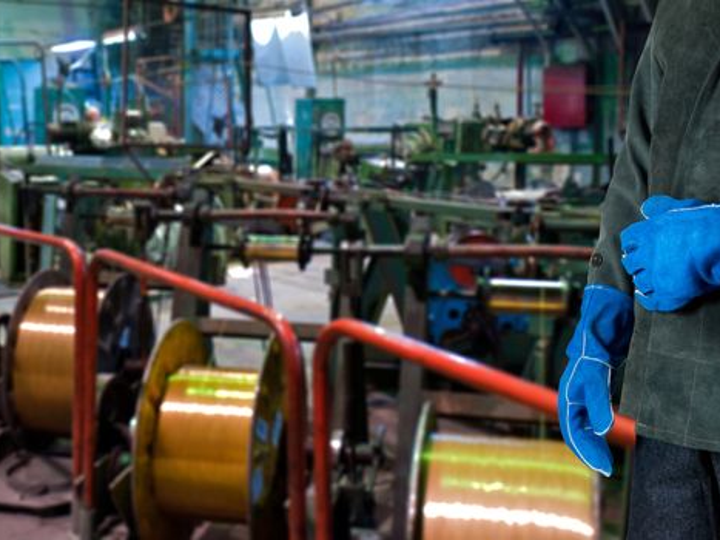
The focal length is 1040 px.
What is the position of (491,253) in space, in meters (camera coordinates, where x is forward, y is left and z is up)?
(4.03, -0.51, 0.06)

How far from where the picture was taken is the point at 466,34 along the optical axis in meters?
18.3

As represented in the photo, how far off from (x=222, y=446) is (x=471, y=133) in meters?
8.74

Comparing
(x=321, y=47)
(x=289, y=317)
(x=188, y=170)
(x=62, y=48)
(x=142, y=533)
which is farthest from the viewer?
(x=321, y=47)

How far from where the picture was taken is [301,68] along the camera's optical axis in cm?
1575

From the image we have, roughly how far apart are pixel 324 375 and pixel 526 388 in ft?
3.03

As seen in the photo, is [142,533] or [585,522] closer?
[585,522]

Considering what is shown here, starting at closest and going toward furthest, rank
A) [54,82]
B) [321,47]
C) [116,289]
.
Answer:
[116,289]
[54,82]
[321,47]

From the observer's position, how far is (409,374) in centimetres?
399

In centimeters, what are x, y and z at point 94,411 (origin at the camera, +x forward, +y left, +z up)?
(458, 115, -61)

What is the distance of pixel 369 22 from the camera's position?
19.5 meters

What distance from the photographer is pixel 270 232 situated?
882 centimetres

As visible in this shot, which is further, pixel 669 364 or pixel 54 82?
pixel 54 82

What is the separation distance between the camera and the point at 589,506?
3.29 metres

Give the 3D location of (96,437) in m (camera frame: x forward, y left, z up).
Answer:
(4.61, 1.16, -0.73)

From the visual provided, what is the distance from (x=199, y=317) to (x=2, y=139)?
11.0 metres

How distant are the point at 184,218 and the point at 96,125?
24.5ft

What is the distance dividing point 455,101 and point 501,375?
55.3 ft

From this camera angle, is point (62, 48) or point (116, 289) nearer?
point (116, 289)

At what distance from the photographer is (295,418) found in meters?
3.47

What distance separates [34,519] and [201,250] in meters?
1.53

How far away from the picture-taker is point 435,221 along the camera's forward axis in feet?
22.4

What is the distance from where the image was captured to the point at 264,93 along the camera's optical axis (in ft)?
74.0
